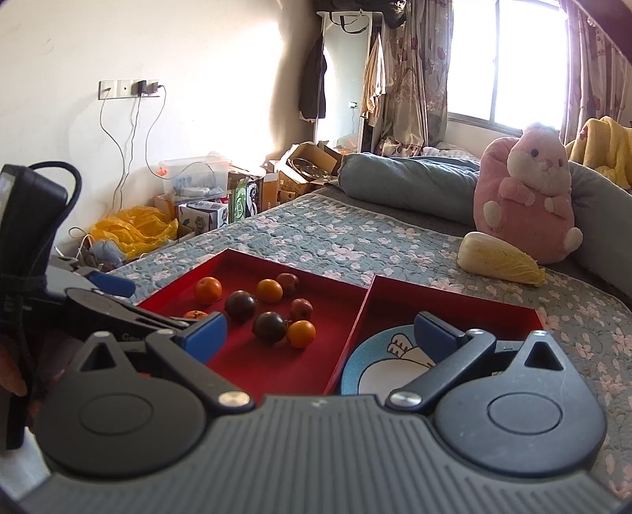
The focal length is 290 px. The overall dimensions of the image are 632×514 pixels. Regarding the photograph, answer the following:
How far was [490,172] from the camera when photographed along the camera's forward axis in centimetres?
67.0

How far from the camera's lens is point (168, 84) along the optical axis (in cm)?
116.6

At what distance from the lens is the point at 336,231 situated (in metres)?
0.660

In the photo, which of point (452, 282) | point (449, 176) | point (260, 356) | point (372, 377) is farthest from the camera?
point (449, 176)

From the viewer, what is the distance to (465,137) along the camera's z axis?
212.7 cm

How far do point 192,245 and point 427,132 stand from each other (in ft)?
7.138

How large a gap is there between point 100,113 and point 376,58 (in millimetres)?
1854

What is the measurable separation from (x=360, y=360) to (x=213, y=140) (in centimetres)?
162.8

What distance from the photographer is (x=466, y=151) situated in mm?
2116

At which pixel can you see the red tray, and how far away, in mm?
(245, 363), 289 mm

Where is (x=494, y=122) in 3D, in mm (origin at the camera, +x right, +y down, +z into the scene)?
(1434, -995, 1968)

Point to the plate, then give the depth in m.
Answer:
[379,367], 0.290 m

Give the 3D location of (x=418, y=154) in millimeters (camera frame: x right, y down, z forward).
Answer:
(753, -689, 2121)

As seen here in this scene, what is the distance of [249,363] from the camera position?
0.289m

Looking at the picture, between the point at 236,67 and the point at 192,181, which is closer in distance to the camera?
the point at 192,181

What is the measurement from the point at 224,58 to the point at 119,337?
1776mm

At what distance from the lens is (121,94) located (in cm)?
96.2

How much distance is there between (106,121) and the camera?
0.946 m

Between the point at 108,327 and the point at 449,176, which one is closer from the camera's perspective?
the point at 108,327
